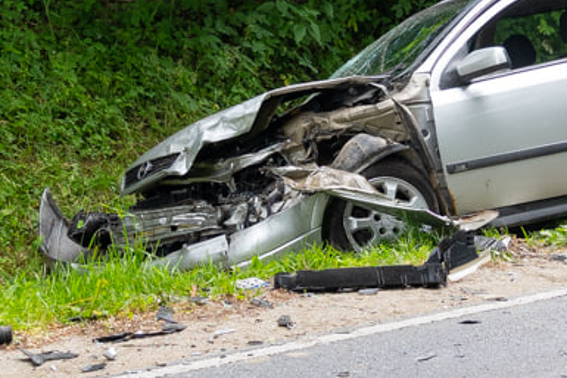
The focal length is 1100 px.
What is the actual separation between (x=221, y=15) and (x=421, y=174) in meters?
4.81

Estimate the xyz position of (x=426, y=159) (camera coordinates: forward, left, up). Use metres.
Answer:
(6.91, -0.90, 0.19)

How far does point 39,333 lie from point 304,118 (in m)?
2.41

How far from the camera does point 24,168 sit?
8.89 meters

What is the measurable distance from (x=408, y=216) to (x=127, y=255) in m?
1.73

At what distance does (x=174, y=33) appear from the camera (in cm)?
1085

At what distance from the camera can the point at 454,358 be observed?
4815 mm

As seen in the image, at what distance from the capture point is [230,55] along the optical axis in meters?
10.8

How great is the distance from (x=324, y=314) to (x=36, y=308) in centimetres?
155

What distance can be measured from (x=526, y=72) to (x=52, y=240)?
3242 millimetres

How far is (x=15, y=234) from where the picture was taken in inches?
324

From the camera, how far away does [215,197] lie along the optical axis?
22.9 ft

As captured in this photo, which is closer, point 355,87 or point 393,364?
point 393,364

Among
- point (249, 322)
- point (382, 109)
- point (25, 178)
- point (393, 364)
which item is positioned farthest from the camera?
point (25, 178)

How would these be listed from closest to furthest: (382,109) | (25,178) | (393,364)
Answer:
(393,364) → (382,109) → (25,178)

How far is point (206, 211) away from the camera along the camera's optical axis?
673 cm

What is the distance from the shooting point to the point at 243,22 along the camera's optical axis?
440 inches

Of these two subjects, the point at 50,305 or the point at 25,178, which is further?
the point at 25,178

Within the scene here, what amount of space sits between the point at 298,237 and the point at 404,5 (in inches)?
215

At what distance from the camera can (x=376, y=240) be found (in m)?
6.89

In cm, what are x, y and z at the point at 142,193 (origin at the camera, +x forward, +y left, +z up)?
(709, 91, -3)

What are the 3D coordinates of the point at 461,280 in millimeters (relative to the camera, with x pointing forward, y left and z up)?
(6297, -1017, -519)

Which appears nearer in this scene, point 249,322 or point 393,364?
point 393,364
